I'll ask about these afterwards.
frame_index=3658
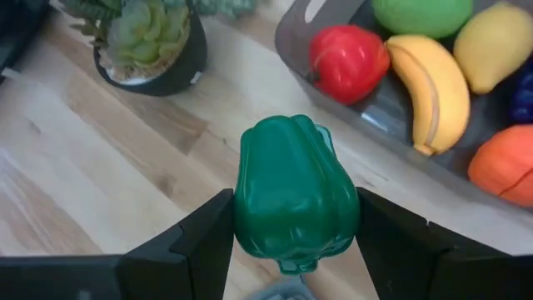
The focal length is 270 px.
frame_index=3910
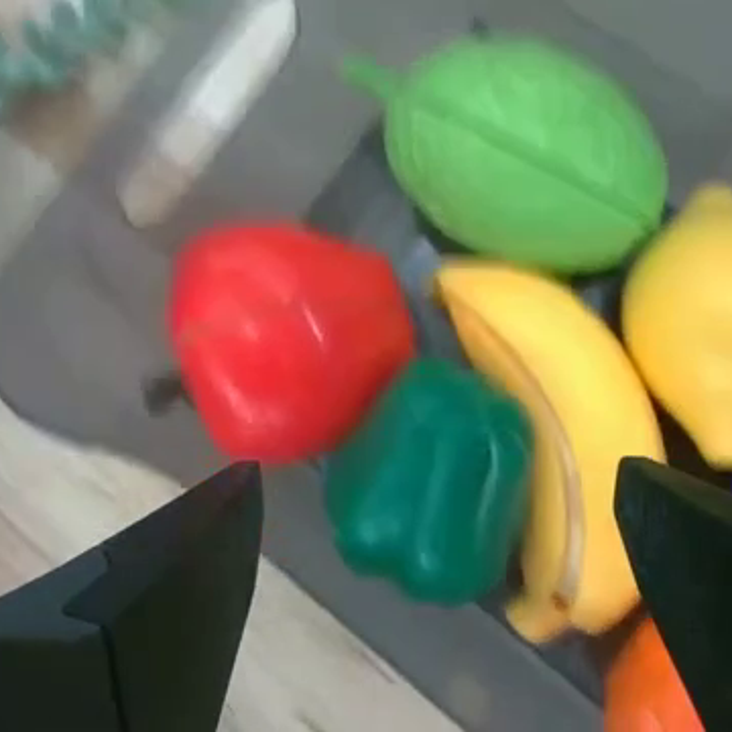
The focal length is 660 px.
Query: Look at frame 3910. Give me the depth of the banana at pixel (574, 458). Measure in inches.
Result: 5.8
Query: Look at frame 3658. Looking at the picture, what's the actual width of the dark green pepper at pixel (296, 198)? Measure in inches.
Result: 1.6
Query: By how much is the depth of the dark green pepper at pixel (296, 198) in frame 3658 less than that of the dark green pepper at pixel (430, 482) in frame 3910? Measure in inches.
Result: 2.1
